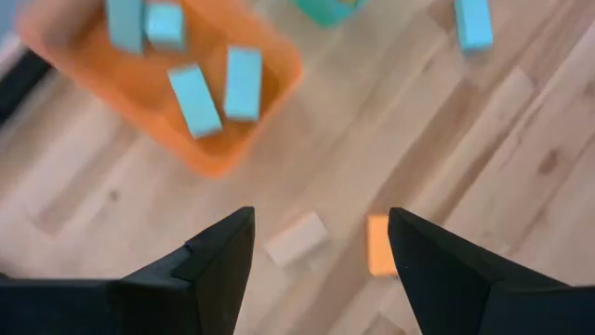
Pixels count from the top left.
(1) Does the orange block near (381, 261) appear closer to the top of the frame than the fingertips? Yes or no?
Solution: No.
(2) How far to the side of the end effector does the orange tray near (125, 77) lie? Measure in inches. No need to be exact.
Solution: Left: 7 in.
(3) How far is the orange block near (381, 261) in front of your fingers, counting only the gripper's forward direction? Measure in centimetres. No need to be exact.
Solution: 17 cm.
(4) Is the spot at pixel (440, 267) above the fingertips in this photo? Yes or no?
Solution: No.
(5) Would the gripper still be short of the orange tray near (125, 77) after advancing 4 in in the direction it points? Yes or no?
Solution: Yes.
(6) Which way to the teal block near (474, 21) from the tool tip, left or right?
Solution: Right.
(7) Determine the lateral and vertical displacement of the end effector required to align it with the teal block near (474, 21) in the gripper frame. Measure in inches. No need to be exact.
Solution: Right: 7 in; up: 4 in.
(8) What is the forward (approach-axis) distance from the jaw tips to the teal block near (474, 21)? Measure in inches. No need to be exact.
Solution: 10 in.
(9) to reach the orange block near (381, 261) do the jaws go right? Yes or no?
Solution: Yes.
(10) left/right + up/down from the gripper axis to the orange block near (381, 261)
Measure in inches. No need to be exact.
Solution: Right: 3 in; down: 6 in.
